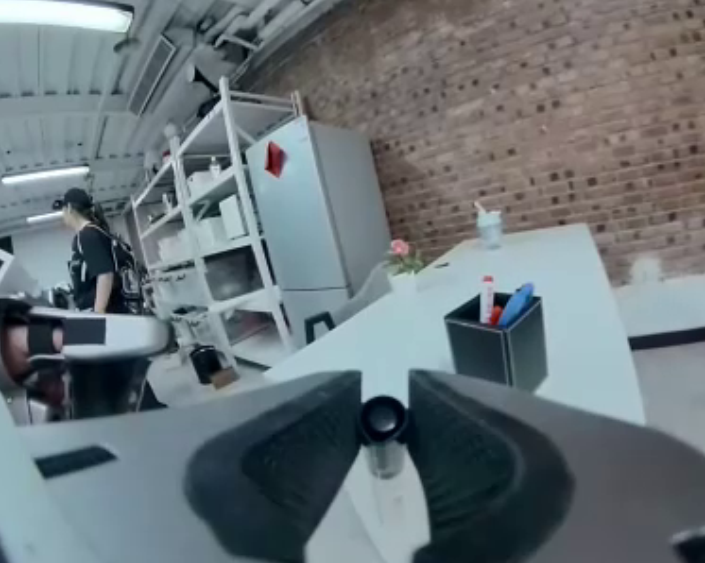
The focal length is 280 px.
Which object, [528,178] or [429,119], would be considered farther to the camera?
[429,119]

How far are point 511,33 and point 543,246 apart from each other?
112.3 centimetres

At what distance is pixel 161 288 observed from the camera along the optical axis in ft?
10.036

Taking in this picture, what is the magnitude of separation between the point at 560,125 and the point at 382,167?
1.047m

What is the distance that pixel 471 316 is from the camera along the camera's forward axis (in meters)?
0.361

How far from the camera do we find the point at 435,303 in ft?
2.323

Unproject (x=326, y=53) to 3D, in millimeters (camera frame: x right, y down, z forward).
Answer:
(-232, -1585, 1627)

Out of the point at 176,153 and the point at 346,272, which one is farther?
the point at 176,153

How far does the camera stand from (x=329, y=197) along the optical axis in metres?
1.308

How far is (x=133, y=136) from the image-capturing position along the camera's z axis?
322.3cm

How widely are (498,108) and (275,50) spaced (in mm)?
1920

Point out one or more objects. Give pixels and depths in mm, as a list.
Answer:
- black cap (380, 427): 113 mm
- holder (498, 344): 274 mm
- fridge (318, 193): 1275 mm

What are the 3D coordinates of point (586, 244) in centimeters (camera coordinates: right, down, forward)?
(76.3, -9.3, 75.0)

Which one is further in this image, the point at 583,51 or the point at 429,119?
the point at 429,119

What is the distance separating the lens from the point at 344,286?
54.10 inches

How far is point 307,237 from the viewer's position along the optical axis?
55.34 inches

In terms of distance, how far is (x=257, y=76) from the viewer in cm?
209.7

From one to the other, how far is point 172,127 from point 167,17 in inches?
36.21
